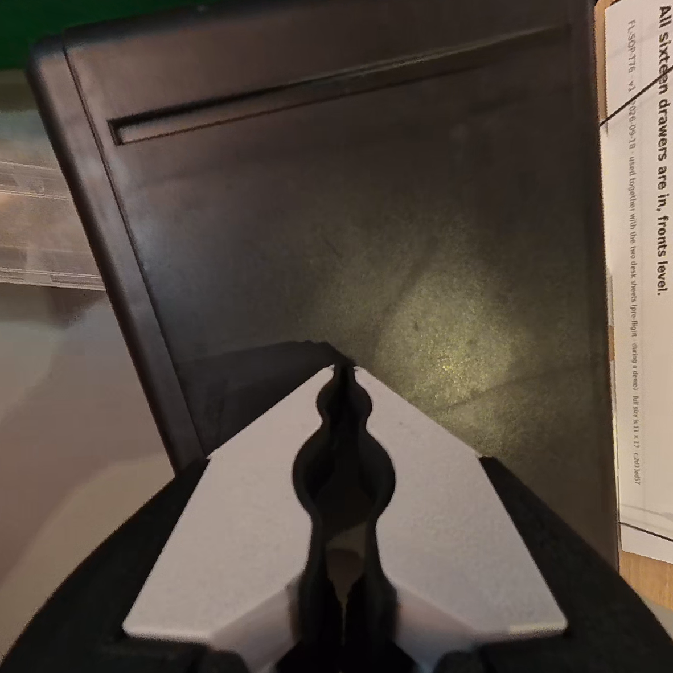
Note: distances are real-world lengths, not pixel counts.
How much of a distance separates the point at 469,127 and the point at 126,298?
0.11 meters

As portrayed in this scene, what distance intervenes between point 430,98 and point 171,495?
0.13m

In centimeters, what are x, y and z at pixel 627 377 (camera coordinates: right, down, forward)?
(15.8, 2.5, 24.6)

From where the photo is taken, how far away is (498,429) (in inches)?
6.36

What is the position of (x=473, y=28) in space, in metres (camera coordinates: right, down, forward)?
(0.039, -0.083, 0.147)

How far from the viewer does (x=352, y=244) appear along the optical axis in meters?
0.15

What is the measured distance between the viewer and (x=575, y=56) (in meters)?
0.15

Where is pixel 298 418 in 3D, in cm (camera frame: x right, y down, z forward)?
(-0.9, 2.1, 10.6)

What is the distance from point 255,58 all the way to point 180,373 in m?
0.09

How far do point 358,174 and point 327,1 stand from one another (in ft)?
0.14

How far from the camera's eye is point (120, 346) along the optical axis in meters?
0.36

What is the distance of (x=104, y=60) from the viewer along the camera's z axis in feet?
0.44

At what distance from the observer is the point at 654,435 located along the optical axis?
24.0 cm

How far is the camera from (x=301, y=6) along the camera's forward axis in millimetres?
140

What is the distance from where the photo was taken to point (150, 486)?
0.37 m

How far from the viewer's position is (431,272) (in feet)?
0.50
